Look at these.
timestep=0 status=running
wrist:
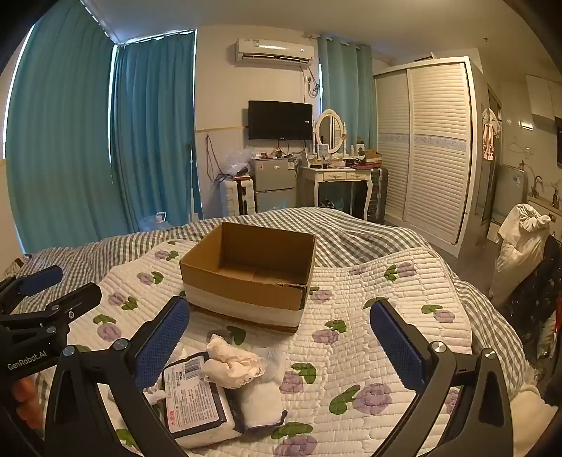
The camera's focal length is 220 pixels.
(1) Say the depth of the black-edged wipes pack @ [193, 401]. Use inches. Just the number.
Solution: 6.8
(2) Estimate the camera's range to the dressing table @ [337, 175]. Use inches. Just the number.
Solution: 83.9
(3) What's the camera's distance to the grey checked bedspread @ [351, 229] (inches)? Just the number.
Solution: 25.5
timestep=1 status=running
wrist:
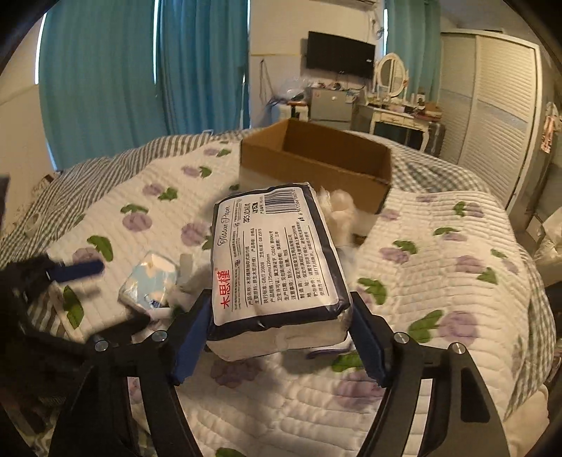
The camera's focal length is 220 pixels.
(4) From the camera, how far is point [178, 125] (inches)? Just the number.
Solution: 73.8
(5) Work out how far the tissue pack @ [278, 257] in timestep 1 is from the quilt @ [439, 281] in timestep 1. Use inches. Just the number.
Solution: 8.4
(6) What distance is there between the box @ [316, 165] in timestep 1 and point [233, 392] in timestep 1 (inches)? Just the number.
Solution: 10.3
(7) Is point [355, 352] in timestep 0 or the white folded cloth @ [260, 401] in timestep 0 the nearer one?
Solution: white folded cloth @ [260, 401] in timestep 0
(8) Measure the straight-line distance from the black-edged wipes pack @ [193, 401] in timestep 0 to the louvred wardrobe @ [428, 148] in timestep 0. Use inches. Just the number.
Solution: 101.7
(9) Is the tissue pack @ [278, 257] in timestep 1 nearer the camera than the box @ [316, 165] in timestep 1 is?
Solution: Yes
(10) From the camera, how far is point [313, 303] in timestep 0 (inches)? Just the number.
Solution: 16.9
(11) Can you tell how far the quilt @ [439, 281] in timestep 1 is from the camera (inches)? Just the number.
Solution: 7.9
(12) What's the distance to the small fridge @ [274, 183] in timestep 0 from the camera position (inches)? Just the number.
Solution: 79.5
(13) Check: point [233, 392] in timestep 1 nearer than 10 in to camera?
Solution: Yes
